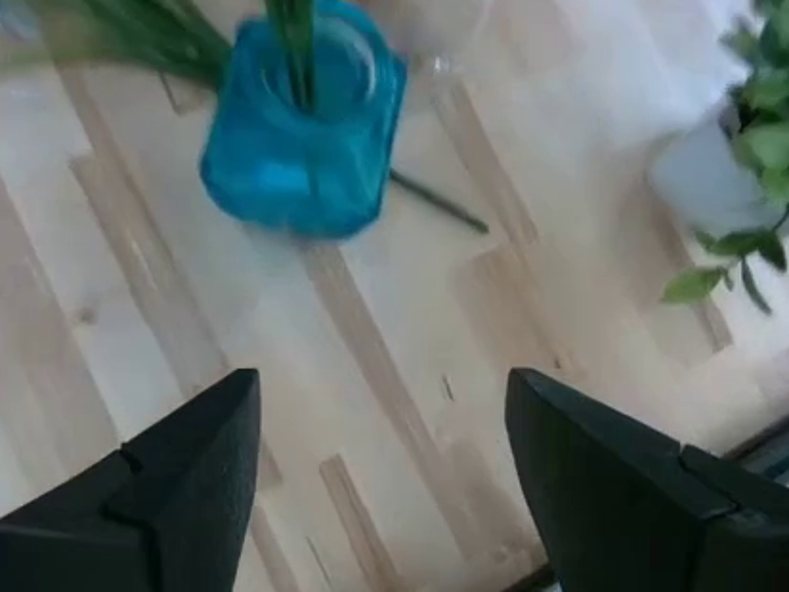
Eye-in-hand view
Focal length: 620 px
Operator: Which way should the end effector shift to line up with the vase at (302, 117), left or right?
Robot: Left, as far as I can tell.
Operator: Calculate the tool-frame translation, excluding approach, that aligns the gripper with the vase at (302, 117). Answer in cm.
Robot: The gripper should go 2.3 centimetres to the left and 3.8 centimetres up.
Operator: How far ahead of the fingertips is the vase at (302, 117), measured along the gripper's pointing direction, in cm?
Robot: Roughly 11.6 centimetres.
